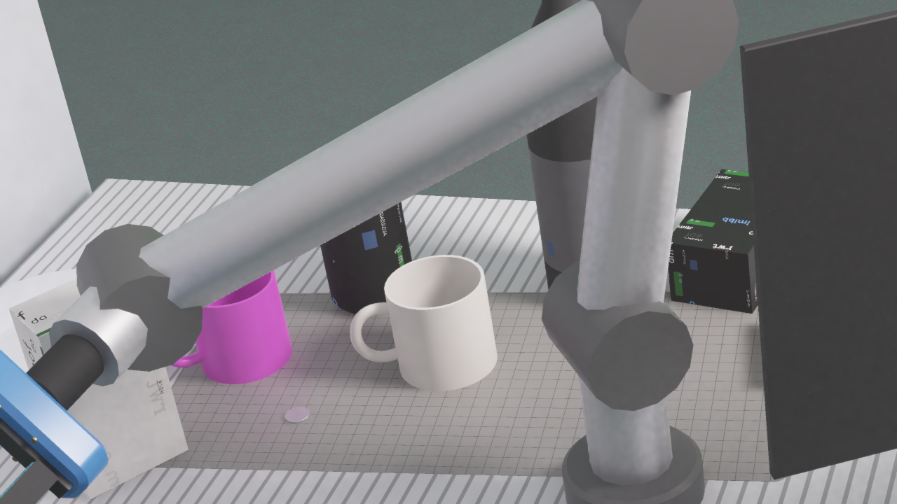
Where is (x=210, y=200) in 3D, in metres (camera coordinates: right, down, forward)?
(-0.252, -0.055, 1.917)

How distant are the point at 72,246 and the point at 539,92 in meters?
0.805

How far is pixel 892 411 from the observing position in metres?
1.239

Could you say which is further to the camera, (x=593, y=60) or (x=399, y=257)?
(x=399, y=257)

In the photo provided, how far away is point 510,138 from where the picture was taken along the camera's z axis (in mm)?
1249

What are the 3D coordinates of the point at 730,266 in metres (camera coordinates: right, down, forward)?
(0.245, 0.012, 1.570)

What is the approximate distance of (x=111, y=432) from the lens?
1.483 meters

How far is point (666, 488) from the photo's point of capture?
1.344m

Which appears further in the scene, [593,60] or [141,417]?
[141,417]

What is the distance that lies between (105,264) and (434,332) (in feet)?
0.986

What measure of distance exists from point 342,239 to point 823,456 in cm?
54.5

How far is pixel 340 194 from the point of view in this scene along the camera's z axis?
1.279 meters

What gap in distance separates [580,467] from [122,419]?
383mm

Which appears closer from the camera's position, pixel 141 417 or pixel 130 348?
pixel 130 348

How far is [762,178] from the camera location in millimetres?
1127

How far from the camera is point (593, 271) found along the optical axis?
1.275m

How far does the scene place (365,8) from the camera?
3.887 m
